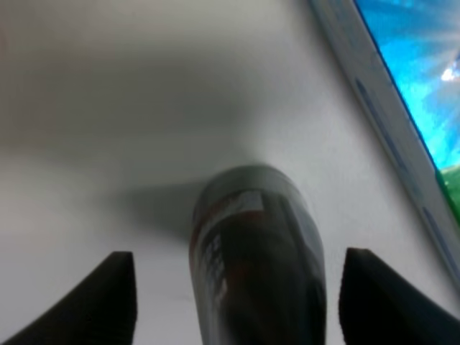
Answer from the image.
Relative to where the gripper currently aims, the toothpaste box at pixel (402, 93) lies 4.5 centimeters right and 4.8 centimeters up.
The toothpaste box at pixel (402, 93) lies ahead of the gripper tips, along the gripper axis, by 2.5 centimeters.
